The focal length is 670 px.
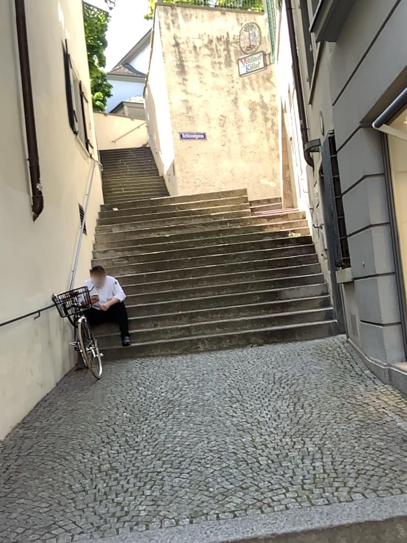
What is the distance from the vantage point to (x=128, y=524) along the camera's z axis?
313 cm

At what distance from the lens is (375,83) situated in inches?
180

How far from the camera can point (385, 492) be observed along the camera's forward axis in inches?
123

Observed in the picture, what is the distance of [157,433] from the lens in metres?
4.65

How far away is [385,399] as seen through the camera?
195 inches

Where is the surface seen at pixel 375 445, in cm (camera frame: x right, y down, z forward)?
(101, 102, 386)

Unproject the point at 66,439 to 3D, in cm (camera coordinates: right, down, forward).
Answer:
(-97, 119, 473)

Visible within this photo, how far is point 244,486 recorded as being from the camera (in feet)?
11.3

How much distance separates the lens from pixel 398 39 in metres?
4.04

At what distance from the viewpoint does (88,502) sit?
348 cm

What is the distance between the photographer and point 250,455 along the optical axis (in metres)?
3.96
